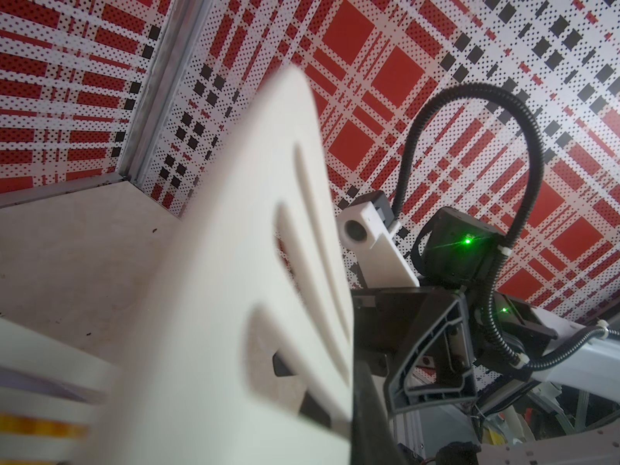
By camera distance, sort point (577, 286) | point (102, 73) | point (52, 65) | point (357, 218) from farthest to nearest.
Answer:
1. point (577, 286)
2. point (102, 73)
3. point (52, 65)
4. point (357, 218)

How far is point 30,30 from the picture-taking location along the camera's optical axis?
0.372 m

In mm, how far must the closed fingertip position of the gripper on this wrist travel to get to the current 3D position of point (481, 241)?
193

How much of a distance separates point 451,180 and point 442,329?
1.390 feet

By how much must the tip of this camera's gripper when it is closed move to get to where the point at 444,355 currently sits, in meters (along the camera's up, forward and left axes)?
(-0.026, 0.069, -0.078)

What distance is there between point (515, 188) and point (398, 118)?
26.3 cm

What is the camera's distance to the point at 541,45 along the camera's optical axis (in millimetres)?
388

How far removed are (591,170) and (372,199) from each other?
1.718 ft

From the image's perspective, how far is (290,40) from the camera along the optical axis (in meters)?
0.486

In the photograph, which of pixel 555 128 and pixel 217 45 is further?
pixel 217 45

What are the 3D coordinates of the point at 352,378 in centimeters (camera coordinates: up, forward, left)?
(-4.0, 7.6, -1.3)

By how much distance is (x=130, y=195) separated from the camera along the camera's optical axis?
1.860 ft

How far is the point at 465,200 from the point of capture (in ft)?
1.636

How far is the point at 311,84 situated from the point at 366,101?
0.360ft

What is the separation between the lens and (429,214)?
527mm

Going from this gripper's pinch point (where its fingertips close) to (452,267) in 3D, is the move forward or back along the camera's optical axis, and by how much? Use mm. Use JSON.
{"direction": "forward", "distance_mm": 137}

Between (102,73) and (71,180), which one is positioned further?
(71,180)

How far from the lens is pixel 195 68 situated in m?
0.545

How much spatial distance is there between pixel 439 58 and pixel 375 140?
166mm

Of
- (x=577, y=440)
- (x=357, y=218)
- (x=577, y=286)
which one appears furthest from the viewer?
(x=577, y=286)

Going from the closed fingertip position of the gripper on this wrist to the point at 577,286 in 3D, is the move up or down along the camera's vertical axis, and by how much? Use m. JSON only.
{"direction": "down", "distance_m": 0.060}

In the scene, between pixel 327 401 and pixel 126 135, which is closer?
pixel 327 401

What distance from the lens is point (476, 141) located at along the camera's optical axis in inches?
18.02

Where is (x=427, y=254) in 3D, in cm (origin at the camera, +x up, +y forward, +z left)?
(-2.0, 24.9, -11.8)

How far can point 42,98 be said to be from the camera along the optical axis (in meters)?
0.432

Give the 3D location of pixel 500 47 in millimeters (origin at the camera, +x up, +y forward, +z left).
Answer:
(293, 403, -322)

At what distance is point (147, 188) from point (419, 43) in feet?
2.137
